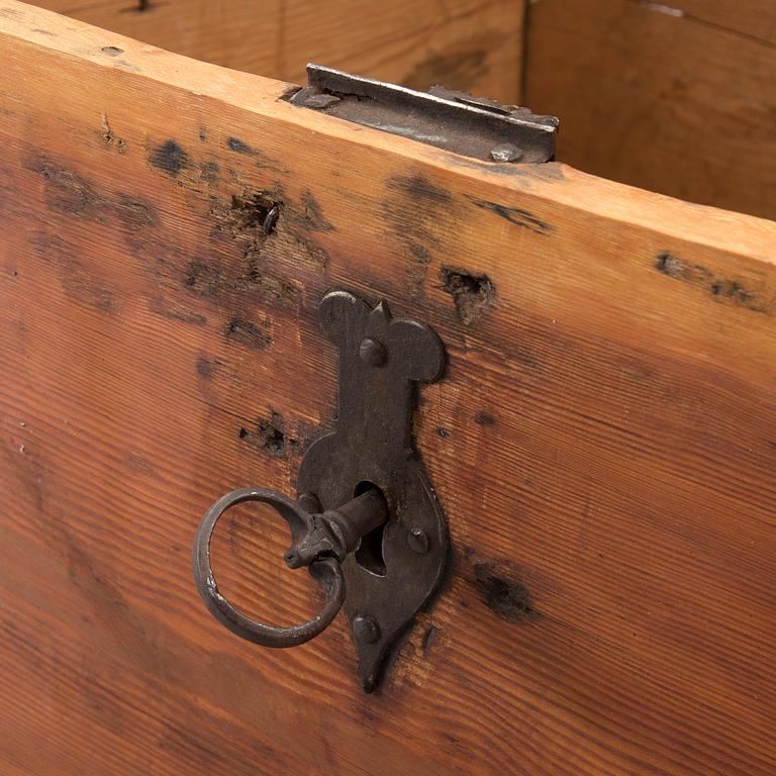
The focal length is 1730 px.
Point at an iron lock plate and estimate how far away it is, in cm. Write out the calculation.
Location: (357, 494)
Edge pixels: (366, 691), (387, 306)
Apparent size = √((387 - 366)² + (691 - 306)²) = 386 px
Real size ≈ 12.8 cm
Depth = focal length × real size / apparent size = 1730 × 12.8 / 386 = 57.4 cm
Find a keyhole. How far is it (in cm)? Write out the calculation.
Location: (371, 540)
Edge pixels: (365, 480), (376, 575)
Apparent size = √((376 - 365)² + (575 - 480)²) = 96 px
Real size ≈ 3.3 cm
Depth = focal length × real size / apparent size = 1730 × 3.3 / 96 = 59.5 cm
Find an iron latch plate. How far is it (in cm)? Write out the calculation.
Location: (432, 116)
Edge pixels: (293, 92), (554, 144)
Apparent size = √((554 - 293)² + (144 - 92)²) = 266 px
Real size ≈ 8.5 cm
Depth = focal length × real size / apparent size = 1730 × 8.5 / 266 = 55.3 cm
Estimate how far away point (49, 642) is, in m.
0.750
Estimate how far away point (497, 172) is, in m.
0.517
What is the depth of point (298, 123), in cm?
54.3
